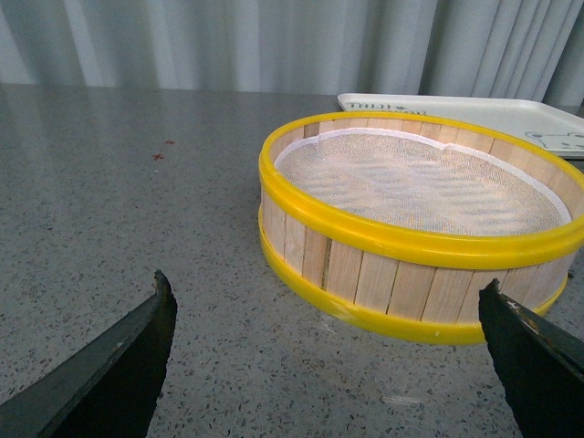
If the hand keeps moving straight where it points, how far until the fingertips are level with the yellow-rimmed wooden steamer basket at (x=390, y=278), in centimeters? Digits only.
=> 7
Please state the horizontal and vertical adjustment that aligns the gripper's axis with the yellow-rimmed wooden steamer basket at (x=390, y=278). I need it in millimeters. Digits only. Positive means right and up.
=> [+40, -45]
